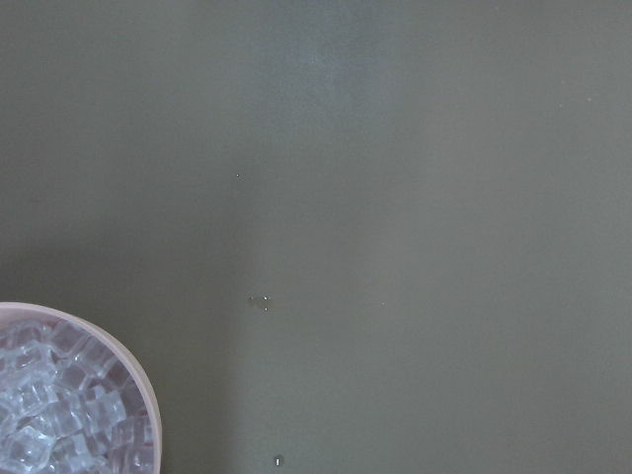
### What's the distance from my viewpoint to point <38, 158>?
Around 40.0 cm.

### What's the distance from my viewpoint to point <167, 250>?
Around 40.1 cm.

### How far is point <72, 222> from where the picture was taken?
Around 39.7 cm.

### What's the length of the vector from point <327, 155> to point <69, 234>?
Around 23.7 cm.

